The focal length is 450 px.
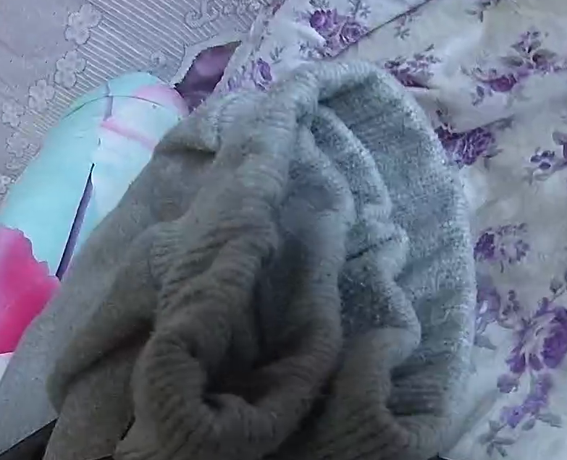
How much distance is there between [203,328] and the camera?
3.04 inches

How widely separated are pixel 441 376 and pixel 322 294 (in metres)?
0.032

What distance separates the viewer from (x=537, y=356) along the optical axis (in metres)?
0.107

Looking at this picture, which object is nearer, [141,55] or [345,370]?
[345,370]

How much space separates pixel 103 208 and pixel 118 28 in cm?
22.2

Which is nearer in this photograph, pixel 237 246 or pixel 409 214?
pixel 237 246

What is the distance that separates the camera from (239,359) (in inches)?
3.17

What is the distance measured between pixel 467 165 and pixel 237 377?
14.6cm

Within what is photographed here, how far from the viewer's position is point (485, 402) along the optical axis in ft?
0.358

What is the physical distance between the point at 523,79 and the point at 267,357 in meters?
0.183

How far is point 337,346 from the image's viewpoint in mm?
82

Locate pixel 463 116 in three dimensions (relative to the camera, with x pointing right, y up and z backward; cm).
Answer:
(8.7, 5.8, -20.2)

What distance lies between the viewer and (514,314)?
0.397 ft

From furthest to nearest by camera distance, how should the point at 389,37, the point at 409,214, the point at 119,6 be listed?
the point at 119,6 > the point at 389,37 > the point at 409,214

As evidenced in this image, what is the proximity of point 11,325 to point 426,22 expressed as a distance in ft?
1.054

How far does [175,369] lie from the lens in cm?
7.3

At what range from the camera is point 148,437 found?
7.1cm

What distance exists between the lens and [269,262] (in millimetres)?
88

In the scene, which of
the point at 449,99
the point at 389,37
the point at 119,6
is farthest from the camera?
the point at 119,6

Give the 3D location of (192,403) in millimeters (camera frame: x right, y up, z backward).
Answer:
(-16, -29, -71)

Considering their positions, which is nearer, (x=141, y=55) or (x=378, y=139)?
(x=378, y=139)

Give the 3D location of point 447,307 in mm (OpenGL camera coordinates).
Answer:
(38, -17, -98)

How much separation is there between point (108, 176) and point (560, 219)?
0.324m
